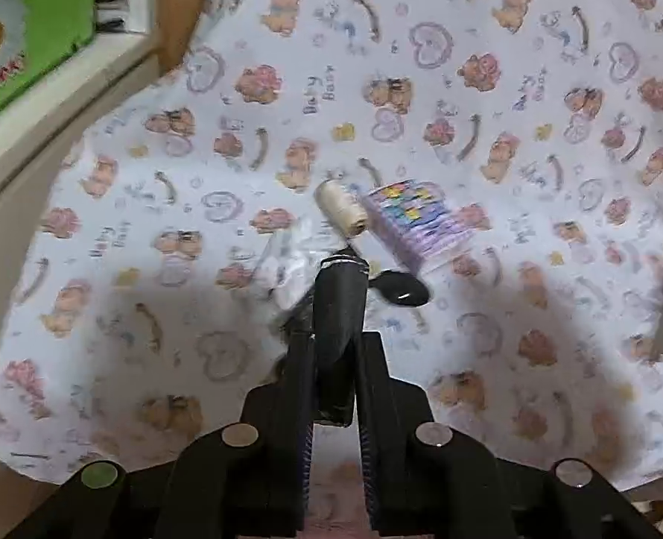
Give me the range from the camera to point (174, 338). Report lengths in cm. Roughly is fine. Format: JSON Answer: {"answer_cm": 26}
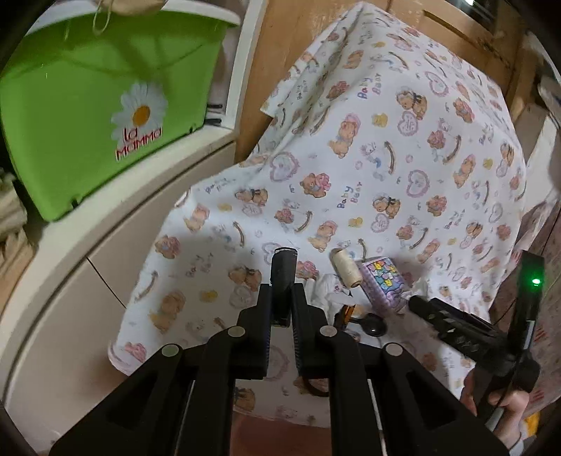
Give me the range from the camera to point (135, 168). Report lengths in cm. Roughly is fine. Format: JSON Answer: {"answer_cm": 28}
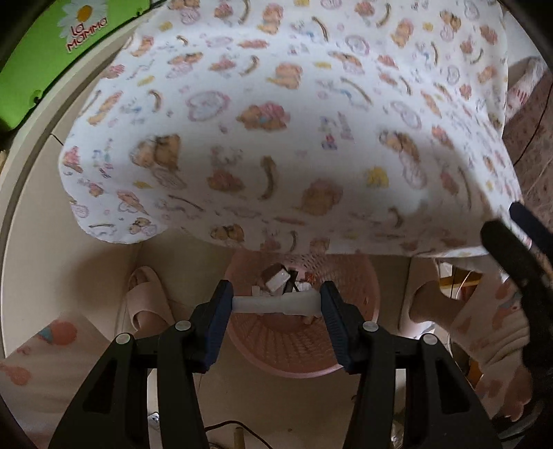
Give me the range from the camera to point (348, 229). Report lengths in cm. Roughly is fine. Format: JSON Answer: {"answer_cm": 18}
